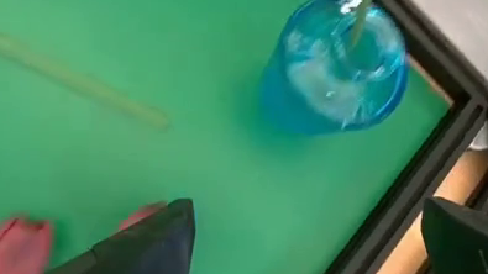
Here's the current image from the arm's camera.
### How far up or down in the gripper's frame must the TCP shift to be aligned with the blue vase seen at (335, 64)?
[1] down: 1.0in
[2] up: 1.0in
[2]

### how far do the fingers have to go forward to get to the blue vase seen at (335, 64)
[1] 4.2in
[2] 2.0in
[1]

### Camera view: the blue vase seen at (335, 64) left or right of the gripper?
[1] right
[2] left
[1]

